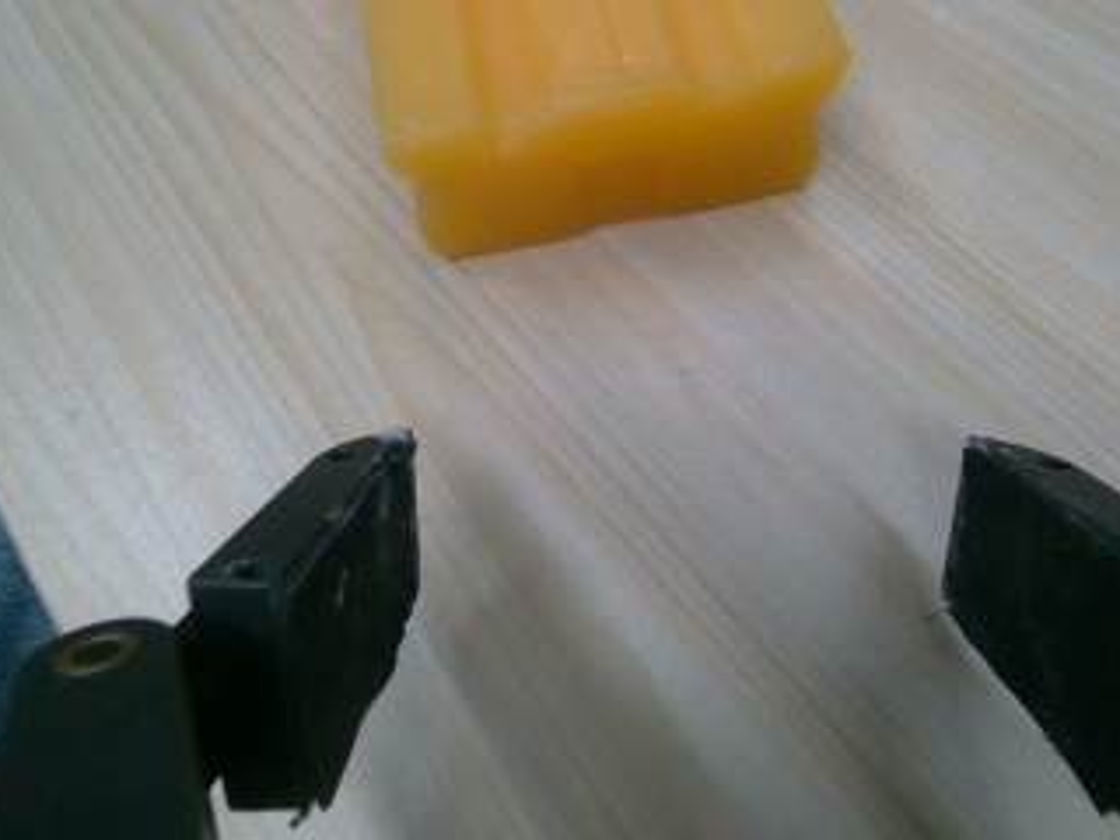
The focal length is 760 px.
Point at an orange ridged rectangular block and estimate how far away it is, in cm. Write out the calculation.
Position in the image: (579, 113)
Edges: (383, 127), (813, 127)
Apparent size = 813 - 383 = 430 px
True size ≈ 6.8 cm
Distance from the camera = focal length × true size / apparent size = 760 × 6.8 / 430 = 12.0 cm
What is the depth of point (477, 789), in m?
0.107
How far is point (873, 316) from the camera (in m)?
0.131
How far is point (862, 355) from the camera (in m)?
0.128
